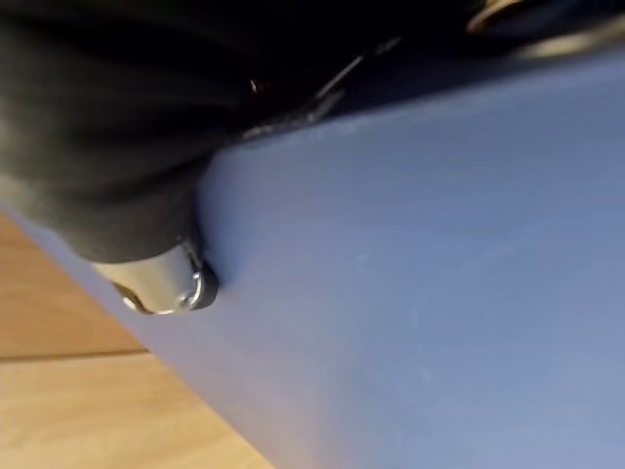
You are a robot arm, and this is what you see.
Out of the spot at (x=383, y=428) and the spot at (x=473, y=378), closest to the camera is the spot at (x=473, y=378).
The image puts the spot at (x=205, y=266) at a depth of 9.6 centimeters.
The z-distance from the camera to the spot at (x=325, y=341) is 8.6 centimeters.
